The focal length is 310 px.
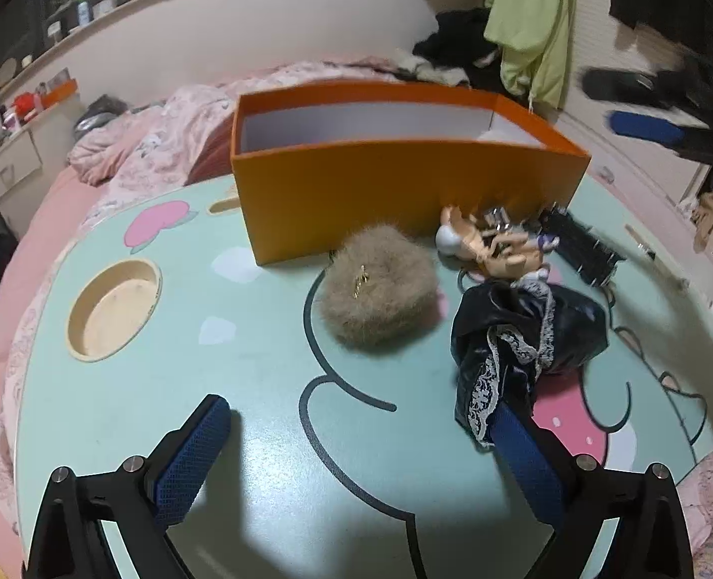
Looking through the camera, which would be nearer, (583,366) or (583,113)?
(583,366)

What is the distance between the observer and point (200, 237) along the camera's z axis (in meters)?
0.187

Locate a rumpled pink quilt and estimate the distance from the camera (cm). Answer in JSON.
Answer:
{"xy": [158, 133], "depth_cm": 50.3}

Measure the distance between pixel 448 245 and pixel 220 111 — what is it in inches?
23.35

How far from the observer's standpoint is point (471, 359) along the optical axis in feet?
0.330

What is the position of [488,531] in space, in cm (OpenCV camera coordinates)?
(4.9, 8.8, 8.0)

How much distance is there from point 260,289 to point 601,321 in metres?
0.167

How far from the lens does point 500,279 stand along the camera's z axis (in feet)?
0.513

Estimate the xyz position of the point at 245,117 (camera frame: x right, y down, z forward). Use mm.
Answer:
(-84, -132, 199)

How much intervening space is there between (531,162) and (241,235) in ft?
0.609

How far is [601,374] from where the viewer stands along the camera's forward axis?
0.399 ft

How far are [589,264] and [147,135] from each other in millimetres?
771

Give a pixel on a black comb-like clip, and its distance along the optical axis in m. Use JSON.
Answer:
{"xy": [583, 253], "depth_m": 0.159}

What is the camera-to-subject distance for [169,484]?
0.058 meters

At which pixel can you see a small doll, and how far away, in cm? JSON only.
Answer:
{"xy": [489, 246], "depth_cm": 15.7}

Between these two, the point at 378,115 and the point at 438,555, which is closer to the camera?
the point at 438,555

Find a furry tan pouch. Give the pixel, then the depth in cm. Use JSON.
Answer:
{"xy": [382, 288], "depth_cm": 12.2}

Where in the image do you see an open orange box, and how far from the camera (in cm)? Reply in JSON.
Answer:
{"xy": [400, 187], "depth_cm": 14.7}

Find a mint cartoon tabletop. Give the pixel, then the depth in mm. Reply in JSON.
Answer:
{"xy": [258, 368], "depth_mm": 127}

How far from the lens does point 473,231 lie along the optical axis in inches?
6.24

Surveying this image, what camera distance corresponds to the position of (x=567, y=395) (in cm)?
11.5

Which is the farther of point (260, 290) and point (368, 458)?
point (260, 290)

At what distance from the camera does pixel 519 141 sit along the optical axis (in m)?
0.214
